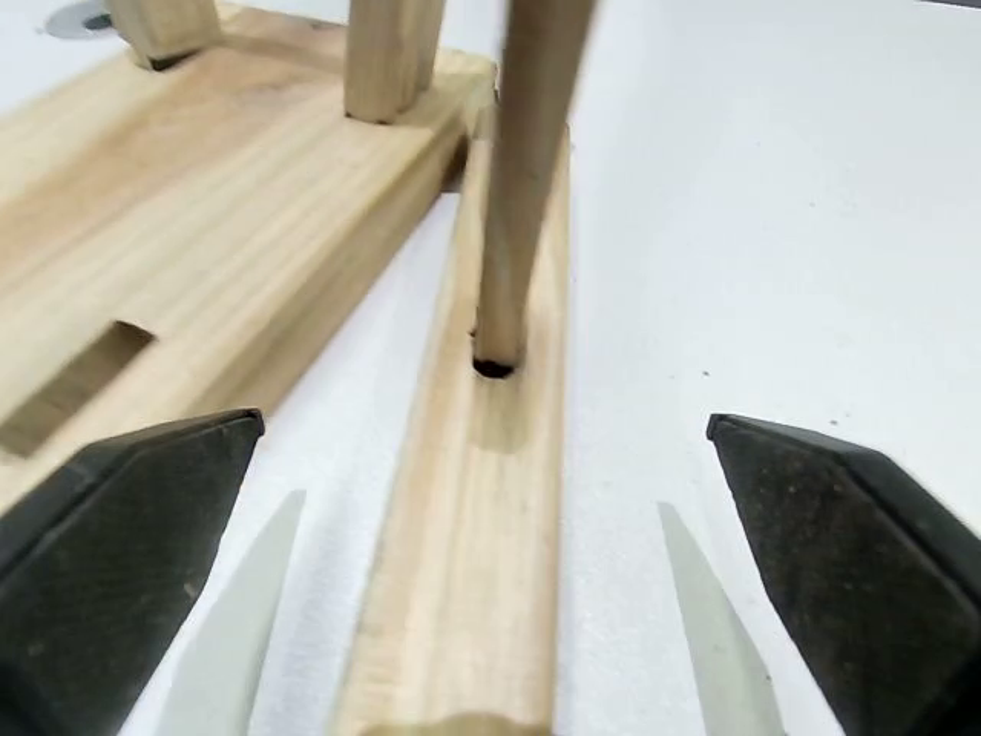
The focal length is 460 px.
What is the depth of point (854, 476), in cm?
6.4
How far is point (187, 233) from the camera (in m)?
0.143
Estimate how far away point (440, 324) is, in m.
0.131
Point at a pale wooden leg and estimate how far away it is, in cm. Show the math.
Pixel: (164, 31)
Opposite edges: (120, 35), (219, 35)
Apparent size = 219 - 120 = 99 px
True size ~ 4.2 cm
Distance from the camera = focal length * true size / apparent size = 460 * 4.2 / 99 = 19.5 cm
